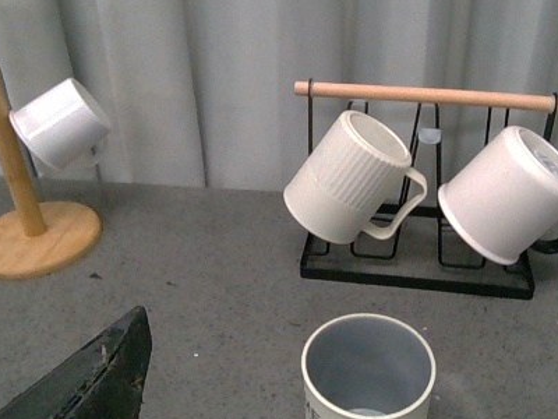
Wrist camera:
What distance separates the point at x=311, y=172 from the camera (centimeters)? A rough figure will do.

approximately 49cm

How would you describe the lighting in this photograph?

The lighting is soft and diffuse, without harsh shadows.

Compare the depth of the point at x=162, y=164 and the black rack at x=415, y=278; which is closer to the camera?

the black rack at x=415, y=278

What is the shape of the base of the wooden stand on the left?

The base of the wooden stand is a round, flat disc.

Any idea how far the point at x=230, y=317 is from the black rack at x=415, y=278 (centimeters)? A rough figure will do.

approximately 18cm

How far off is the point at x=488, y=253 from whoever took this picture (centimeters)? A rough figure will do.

approximately 46cm

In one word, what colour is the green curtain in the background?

Grey.

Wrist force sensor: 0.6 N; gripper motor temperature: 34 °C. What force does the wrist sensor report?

It reports 0.6 N.

